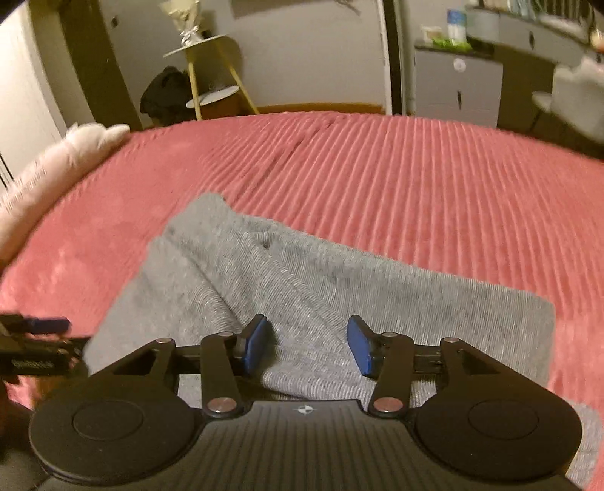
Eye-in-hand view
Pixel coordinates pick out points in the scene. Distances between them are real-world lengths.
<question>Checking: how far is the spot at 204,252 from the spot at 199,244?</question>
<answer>1.0 centimeters.</answer>
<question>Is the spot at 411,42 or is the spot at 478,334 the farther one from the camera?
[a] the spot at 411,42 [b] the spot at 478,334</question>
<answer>[a] the spot at 411,42</answer>
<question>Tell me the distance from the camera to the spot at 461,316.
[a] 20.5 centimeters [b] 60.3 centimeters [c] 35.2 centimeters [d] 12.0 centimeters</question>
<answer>[d] 12.0 centimeters</answer>
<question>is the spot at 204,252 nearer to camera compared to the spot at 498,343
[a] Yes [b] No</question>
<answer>[b] No</answer>
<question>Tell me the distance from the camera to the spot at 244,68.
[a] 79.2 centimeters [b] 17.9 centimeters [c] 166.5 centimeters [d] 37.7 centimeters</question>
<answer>[c] 166.5 centimeters</answer>
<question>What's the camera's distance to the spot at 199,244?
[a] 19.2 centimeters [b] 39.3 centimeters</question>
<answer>[a] 19.2 centimeters</answer>
